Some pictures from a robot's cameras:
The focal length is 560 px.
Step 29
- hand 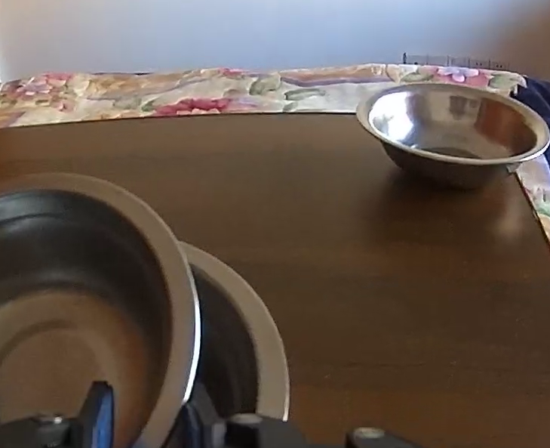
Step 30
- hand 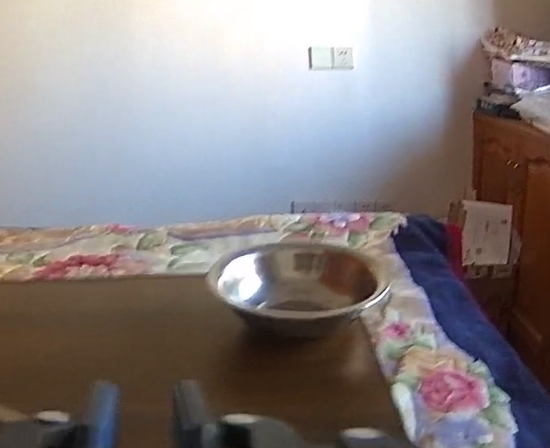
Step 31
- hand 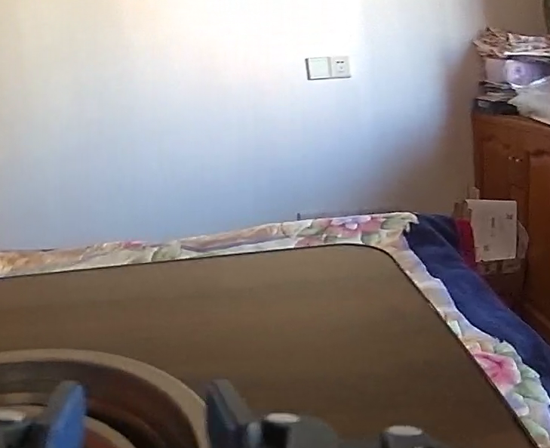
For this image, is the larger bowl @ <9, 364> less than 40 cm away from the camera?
Yes
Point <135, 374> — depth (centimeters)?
Roughly 14.1 cm
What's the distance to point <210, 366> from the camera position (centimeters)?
Roughly 29.5 cm
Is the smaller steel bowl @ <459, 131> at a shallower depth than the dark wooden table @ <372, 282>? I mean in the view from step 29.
No
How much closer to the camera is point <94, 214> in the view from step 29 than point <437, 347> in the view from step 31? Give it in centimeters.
15.0 cm
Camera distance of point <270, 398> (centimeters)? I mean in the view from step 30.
Roughly 30.5 cm
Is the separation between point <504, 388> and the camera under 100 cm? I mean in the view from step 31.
Yes
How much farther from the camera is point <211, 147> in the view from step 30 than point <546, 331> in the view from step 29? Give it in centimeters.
182.8 cm
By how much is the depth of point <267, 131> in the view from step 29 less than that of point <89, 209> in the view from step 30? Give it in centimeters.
168.1 cm
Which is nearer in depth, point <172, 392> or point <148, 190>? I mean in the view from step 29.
Point <172, 392>
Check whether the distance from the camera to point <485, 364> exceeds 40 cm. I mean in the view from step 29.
No
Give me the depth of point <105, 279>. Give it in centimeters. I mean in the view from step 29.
Roughly 15.7 cm
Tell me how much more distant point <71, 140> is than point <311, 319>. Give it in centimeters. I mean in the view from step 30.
Roughly 166.9 cm
